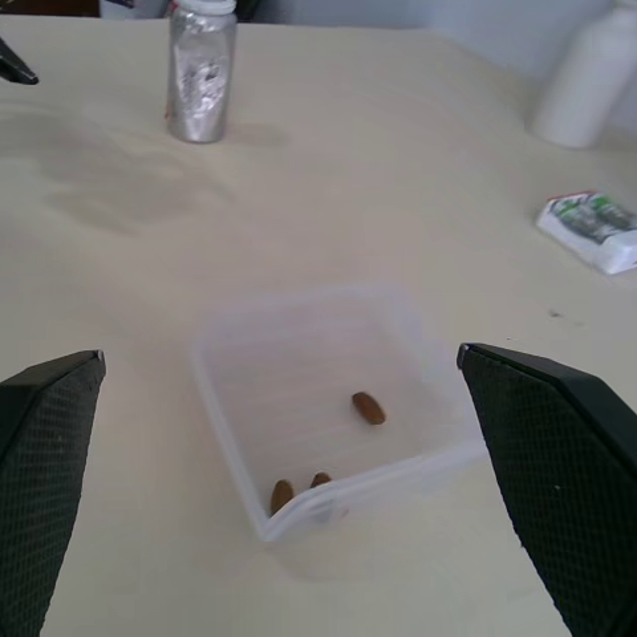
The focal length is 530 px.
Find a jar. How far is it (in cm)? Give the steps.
Pixel: (199, 73)
Edge pixels: (169, 70), (231, 72)
Size in the image = sqrt((231 - 169)^2 + (72 - 70)^2) = 62 px
Real size: about 5.2 cm
Depth = focal length * real size / size in the image = 530 * 5.2 / 62 = 44.5 cm
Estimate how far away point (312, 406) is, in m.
0.273
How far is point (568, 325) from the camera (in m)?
0.356
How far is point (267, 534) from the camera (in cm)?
21.7
